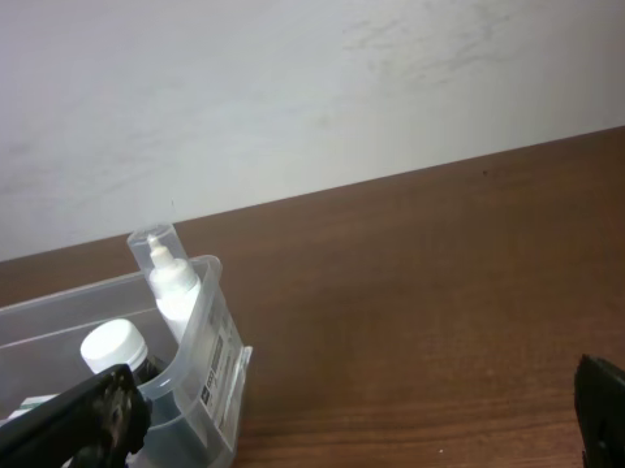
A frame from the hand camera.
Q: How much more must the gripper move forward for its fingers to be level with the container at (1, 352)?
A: 22.5cm.
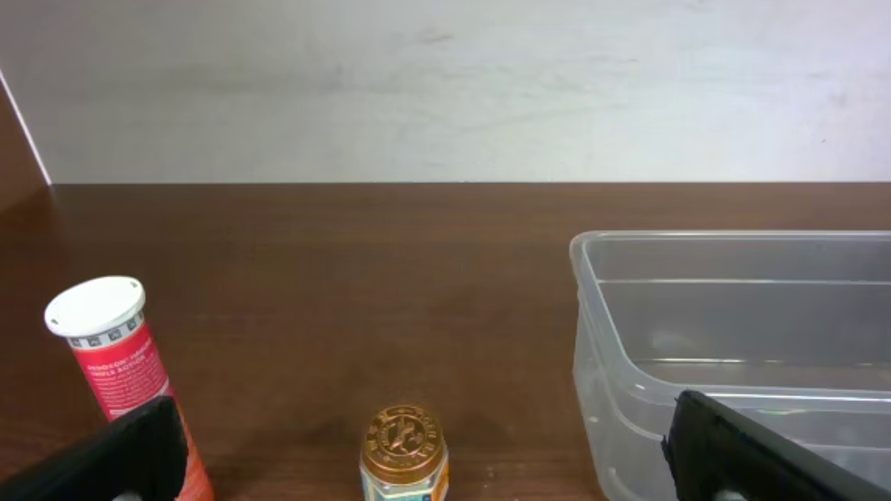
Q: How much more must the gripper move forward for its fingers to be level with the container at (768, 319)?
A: 19.1cm.
